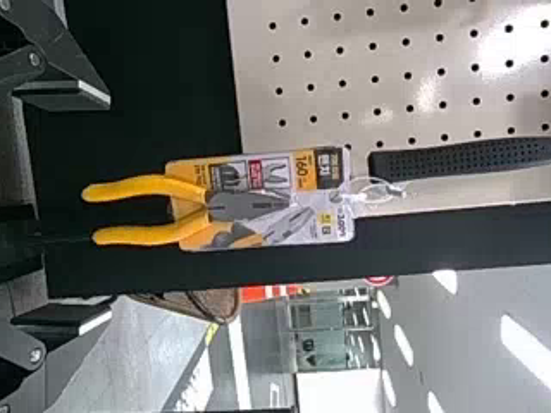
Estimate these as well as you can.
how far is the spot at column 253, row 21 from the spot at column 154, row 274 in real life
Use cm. ~27.9 cm.
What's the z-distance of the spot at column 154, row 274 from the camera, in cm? ~41.2 cm.
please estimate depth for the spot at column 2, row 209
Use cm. ~39.5 cm.
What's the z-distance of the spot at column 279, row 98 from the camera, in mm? ~346 mm.
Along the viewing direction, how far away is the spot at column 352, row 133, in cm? ~34.4 cm.
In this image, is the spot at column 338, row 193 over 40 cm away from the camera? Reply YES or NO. NO.
